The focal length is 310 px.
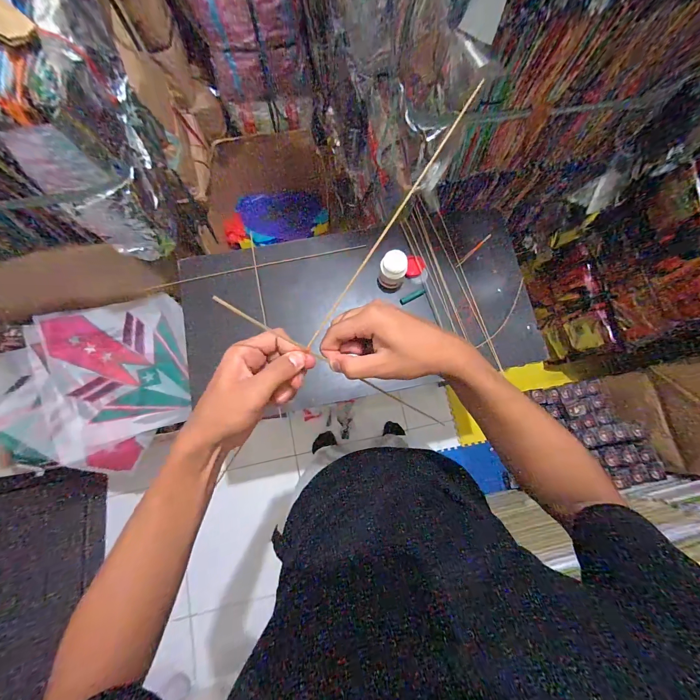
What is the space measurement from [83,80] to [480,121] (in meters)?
0.76

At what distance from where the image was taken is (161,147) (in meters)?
0.80

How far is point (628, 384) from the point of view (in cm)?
117.7

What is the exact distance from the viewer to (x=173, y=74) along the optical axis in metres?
1.21

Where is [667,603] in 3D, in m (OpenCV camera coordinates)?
(0.251, 0.201, 0.247)

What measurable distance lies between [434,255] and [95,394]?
1.04m

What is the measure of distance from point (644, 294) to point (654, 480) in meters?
0.65

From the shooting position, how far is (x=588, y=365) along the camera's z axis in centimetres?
128.6

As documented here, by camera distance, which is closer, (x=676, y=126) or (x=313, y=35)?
(x=676, y=126)

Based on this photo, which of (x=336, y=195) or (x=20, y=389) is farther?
(x=336, y=195)

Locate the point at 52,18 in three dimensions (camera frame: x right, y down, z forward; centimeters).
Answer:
(-49.1, -54.7, 51.5)

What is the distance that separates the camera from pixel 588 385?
1.32 m

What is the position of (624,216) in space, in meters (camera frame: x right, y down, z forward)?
(0.913, -0.444, 1.038)

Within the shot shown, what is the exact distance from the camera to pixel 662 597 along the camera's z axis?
0.824 feet

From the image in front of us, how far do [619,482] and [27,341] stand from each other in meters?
2.01

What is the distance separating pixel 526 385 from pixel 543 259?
60.1cm

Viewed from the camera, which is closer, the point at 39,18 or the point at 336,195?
the point at 39,18

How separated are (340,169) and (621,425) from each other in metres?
1.48

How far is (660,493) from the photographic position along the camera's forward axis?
3.184 feet

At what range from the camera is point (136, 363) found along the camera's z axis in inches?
37.63

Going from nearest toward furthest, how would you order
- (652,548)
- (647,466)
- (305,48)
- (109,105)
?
(652,548), (109,105), (647,466), (305,48)

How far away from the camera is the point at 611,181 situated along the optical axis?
896 millimetres

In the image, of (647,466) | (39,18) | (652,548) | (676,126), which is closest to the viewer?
(652,548)
